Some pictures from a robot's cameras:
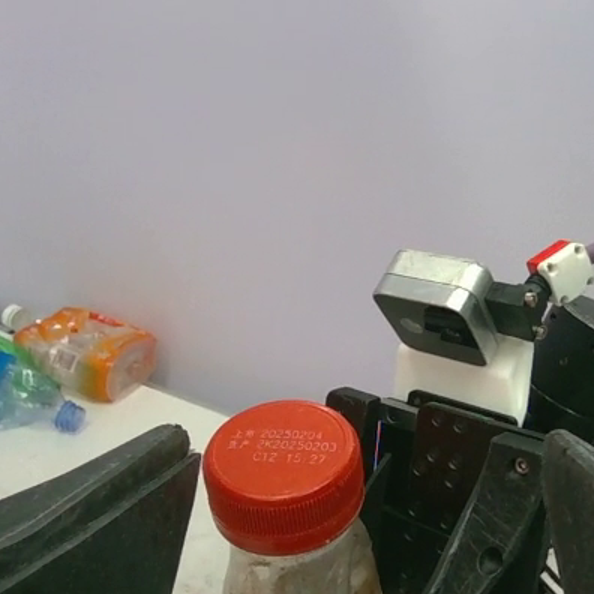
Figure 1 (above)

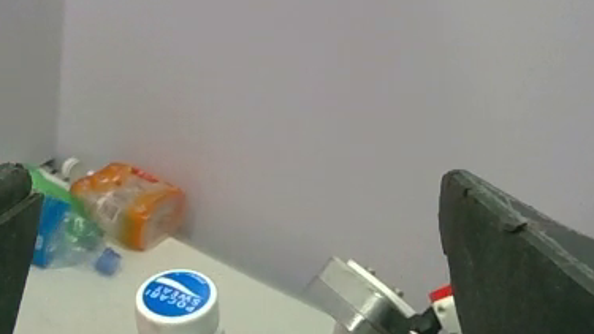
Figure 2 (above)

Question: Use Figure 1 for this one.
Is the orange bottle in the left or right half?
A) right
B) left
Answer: B

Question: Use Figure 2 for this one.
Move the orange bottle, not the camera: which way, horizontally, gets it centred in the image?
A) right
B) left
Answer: A

